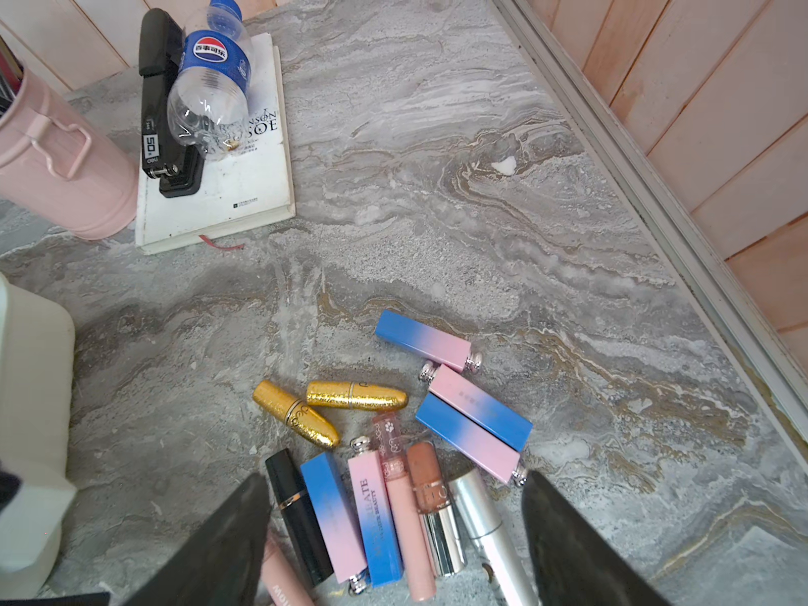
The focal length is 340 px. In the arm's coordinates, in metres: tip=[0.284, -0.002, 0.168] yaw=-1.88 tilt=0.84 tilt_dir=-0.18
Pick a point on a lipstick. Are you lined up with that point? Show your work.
Lipstick: at (438, 520)
Spot straight below the gripper: (430, 462)
Error right in the image ~ 0.004 m
Error up in the image ~ -0.032 m
Image right, in the arm's axes = (cos(yaw), sin(yaw)) = (cos(-1.88), sin(-1.88)) = (-0.304, -0.953)
Image up, in the arm's axes = (-sin(yaw), cos(yaw)) = (0.953, -0.304)
Move = error right * image right + error up * image up = 0.004 * (-0.304, -0.953) + (-0.032) * (0.953, -0.304) = (-0.032, 0.006) m
Target = tip + move = (0.284, -0.002) + (-0.032, 0.006) = (0.252, 0.004) m
Distance to move = sqrt((-0.032)**2 + 0.006**2) = 0.033 m
Lined up (within 0.02 m)? 0.033 >= 0.02, so no
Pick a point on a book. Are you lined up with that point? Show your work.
Book: at (243, 198)
Spot straight below the gripper: (430, 462)
Error right in the image ~ -0.166 m
Error up in the image ~ 0.207 m
Image right, in the arm's axes = (cos(yaw), sin(yaw)) = (cos(-1.88), sin(-1.88)) = (-0.304, -0.953)
Image up, in the arm's axes = (-sin(yaw), cos(yaw)) = (0.953, -0.304)
Move = error right * image right + error up * image up = -0.166 * (-0.304, -0.953) + 0.207 * (0.953, -0.304) = (0.248, 0.095) m
Target = tip + move = (0.284, -0.002) + (0.248, 0.095) = (0.532, 0.093) m
Distance to move = sqrt(0.248**2 + 0.095**2) = 0.266 m
Lined up (within 0.02 m)? 0.266 >= 0.02, so no
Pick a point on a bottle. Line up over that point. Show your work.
Bottle: at (206, 99)
Spot straight below the gripper: (430, 462)
Error right in the image ~ -0.176 m
Error up in the image ~ 0.261 m
Image right, in the arm's axes = (cos(yaw), sin(yaw)) = (cos(-1.88), sin(-1.88)) = (-0.304, -0.953)
Image up, in the arm's axes = (-sin(yaw), cos(yaw)) = (0.953, -0.304)
Move = error right * image right + error up * image up = -0.176 * (-0.304, -0.953) + 0.261 * (0.953, -0.304) = (0.302, 0.088) m
Target = tip + move = (0.284, -0.002) + (0.302, 0.088) = (0.586, 0.086) m
Distance to move = sqrt(0.302**2 + 0.088**2) = 0.315 m
Lined up before moving (within 0.02 m)? 0.315 >= 0.02, so no
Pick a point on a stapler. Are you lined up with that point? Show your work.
Stapler: at (172, 162)
Spot straight below the gripper: (430, 462)
Error right in the image ~ -0.219 m
Error up in the image ~ 0.226 m
Image right, in the arm's axes = (cos(yaw), sin(yaw)) = (cos(-1.88), sin(-1.88)) = (-0.304, -0.953)
Image up, in the arm's axes = (-sin(yaw), cos(yaw)) = (0.953, -0.304)
Move = error right * image right + error up * image up = -0.219 * (-0.304, -0.953) + 0.226 * (0.953, -0.304) = (0.282, 0.140) m
Target = tip + move = (0.284, -0.002) + (0.282, 0.140) = (0.566, 0.138) m
Distance to move = sqrt(0.282**2 + 0.140**2) = 0.315 m
Lined up (within 0.02 m)? 0.315 >= 0.02, so no
